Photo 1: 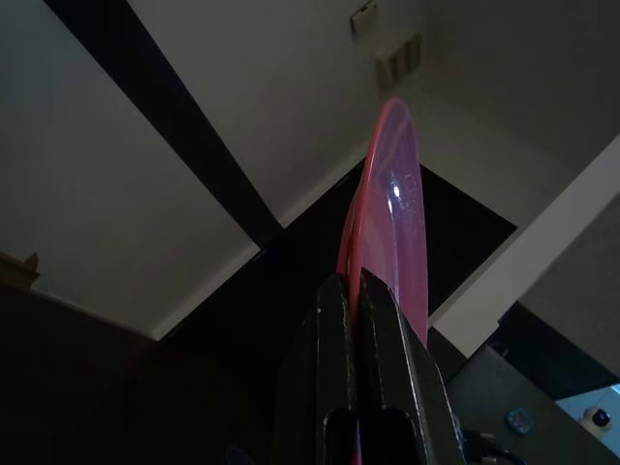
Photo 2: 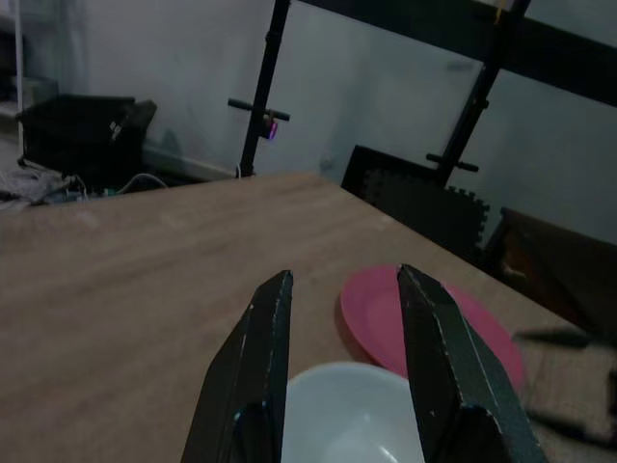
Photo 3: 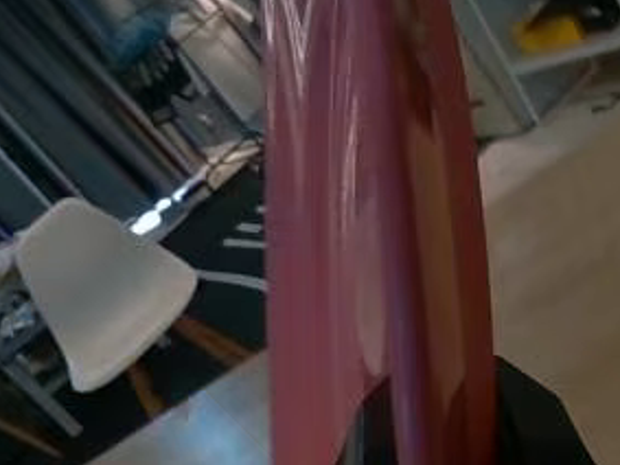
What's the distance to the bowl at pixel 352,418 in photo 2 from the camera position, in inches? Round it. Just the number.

12

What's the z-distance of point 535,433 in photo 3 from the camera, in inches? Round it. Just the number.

3

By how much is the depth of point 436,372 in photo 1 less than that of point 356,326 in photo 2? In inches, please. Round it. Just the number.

13

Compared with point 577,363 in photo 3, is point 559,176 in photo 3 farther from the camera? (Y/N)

Y.

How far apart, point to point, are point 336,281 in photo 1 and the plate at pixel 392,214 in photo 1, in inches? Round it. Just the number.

5

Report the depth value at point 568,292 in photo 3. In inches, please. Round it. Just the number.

18

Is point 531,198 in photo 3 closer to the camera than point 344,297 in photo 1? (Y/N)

N.

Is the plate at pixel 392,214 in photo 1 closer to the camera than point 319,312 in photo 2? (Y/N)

Y.

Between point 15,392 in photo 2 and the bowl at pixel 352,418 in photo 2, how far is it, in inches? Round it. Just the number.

10

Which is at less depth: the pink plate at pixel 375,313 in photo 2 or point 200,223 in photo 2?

pink plate at pixel 375,313 in photo 2

